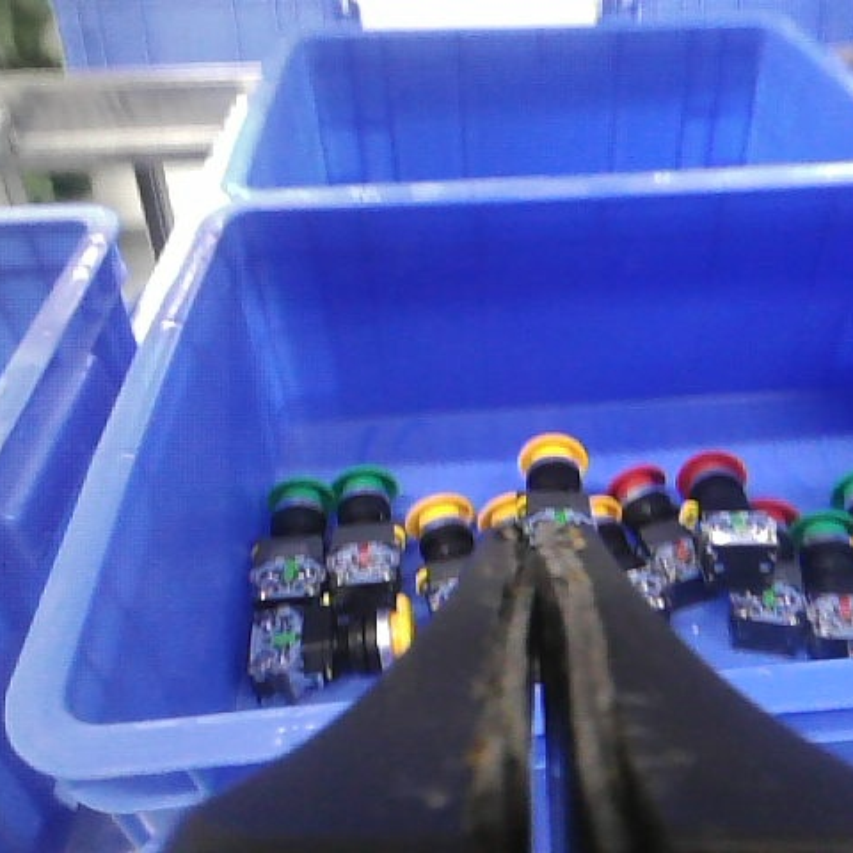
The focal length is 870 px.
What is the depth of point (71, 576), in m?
0.278
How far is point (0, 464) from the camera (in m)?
0.326
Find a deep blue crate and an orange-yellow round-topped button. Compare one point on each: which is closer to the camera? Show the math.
Deep blue crate: pixel (821, 324), depth ≈ 55.6 cm
Orange-yellow round-topped button: pixel (550, 445), depth ≈ 47.7 cm
Compare the depths: 47.7 < 55.6
Answer: orange-yellow round-topped button
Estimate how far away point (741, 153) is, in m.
0.821
